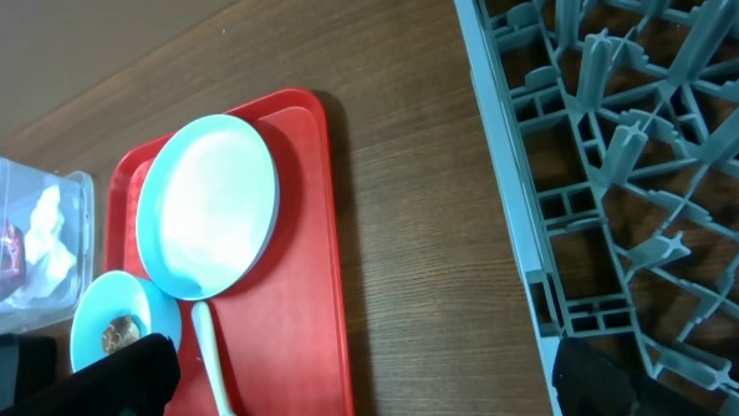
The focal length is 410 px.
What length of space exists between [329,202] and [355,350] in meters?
0.122

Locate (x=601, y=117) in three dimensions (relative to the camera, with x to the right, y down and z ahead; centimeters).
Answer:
(15.1, -5.9, 26.4)

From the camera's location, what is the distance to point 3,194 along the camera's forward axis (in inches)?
16.74

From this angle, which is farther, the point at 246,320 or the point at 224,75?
the point at 224,75

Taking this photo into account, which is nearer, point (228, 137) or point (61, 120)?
point (228, 137)

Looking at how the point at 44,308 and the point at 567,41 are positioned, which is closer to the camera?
the point at 567,41

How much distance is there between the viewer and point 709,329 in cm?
22.9

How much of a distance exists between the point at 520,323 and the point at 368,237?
13.0 cm

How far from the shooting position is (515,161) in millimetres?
197

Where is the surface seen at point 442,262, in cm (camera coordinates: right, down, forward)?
(5.4, 4.1, 30.4)

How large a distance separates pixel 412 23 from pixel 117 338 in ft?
1.387

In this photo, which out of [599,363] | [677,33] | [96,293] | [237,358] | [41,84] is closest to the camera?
[599,363]

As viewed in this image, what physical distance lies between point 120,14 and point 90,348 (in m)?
0.370

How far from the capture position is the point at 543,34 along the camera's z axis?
0.951 feet

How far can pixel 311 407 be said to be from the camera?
0.323 m

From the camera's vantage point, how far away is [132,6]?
451 millimetres

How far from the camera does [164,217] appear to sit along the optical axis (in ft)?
1.437

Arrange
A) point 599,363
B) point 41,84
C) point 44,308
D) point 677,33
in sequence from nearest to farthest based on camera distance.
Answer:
1. point 599,363
2. point 677,33
3. point 44,308
4. point 41,84

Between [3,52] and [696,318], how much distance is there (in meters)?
0.726

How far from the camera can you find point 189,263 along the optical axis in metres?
0.410

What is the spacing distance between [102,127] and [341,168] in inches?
15.05

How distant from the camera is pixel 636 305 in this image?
244mm

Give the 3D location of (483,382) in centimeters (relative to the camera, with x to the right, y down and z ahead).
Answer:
(7.8, 11.9, 27.6)
